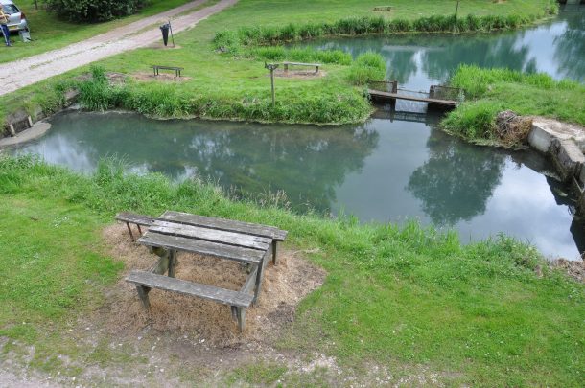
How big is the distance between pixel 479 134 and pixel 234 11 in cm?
2349

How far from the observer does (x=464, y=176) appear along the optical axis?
532 inches

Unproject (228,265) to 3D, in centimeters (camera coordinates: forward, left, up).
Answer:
(737, 108, -122)

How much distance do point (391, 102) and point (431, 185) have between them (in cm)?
662

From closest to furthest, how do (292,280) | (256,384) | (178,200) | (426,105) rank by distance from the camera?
(256,384) < (292,280) < (178,200) < (426,105)

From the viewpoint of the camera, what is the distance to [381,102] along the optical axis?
18.5m

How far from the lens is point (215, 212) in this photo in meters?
9.13

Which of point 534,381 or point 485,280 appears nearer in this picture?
point 534,381

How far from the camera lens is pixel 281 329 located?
6242 mm

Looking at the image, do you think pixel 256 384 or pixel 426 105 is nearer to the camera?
pixel 256 384

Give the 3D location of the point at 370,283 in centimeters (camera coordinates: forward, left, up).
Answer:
(727, -130, -149)

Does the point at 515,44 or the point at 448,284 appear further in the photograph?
the point at 515,44

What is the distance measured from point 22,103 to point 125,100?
3479 millimetres

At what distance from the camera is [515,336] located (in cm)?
618

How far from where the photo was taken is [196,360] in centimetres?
571

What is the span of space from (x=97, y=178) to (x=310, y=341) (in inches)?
286

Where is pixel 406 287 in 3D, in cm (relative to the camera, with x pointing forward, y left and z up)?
(715, -186, -154)

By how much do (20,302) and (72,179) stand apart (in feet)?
15.3

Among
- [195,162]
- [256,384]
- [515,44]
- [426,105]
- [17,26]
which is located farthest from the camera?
[515,44]

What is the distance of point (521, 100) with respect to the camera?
16.1 m

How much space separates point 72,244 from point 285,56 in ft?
54.1

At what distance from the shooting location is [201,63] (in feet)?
69.8

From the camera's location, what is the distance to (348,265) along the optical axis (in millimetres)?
7719
